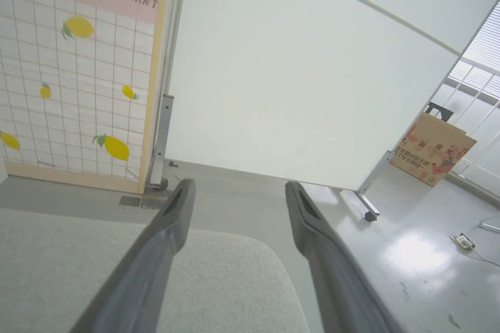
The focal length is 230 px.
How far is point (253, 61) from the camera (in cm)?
85.9
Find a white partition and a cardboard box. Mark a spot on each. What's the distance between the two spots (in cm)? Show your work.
White partition: at (297, 93), depth ~ 94.9 cm
Cardboard box: at (434, 150), depth ~ 189.7 cm
Offset in the image plane ~ 144.3 cm
Depth offset = 189.7 - 94.9 = 94.8 cm
Total distance = sqrt(offset in the image plane**2 + depth offset**2) = sqrt(144.3**2 + 94.8**2) = 172.7 cm
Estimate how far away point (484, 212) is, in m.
1.877
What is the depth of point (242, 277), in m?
0.376
